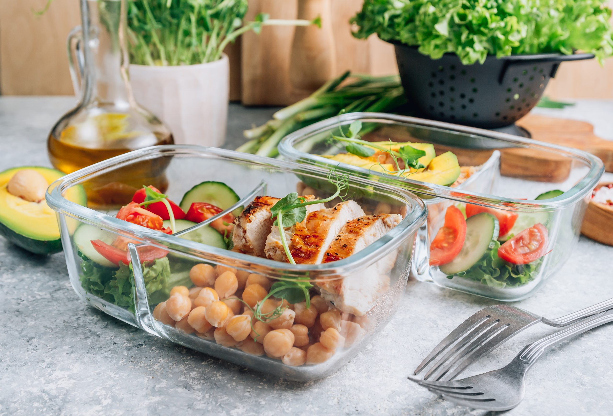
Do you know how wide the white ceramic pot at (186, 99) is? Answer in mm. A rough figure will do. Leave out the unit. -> 100
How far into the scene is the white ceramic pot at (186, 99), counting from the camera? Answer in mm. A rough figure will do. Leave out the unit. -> 777
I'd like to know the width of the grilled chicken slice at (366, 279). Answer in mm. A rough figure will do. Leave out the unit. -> 35
